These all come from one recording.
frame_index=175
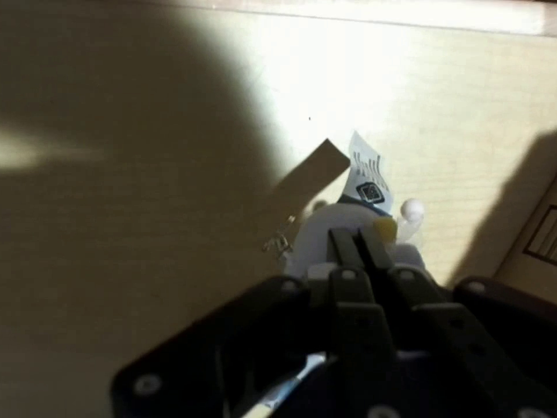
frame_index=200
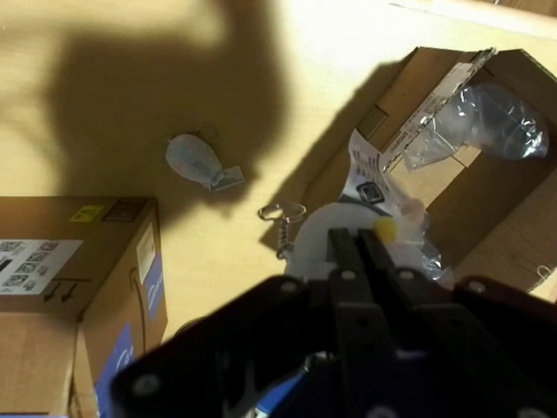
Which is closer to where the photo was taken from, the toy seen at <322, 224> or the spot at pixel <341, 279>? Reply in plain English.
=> The spot at pixel <341, 279> is closest.
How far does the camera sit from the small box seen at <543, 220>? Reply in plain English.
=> About 16.7 in.
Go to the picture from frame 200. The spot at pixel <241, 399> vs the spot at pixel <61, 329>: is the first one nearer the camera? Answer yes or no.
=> yes
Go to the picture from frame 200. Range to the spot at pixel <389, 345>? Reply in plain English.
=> 3.5 in from the camera.
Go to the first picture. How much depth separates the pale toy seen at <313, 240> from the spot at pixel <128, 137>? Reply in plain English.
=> The spot at pixel <128, 137> is 3.7 in farther back.
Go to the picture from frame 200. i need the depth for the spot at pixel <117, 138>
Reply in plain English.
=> I'd estimate 21.9 in.
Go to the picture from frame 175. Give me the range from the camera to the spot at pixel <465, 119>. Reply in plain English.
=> I'd estimate 11.7 in.
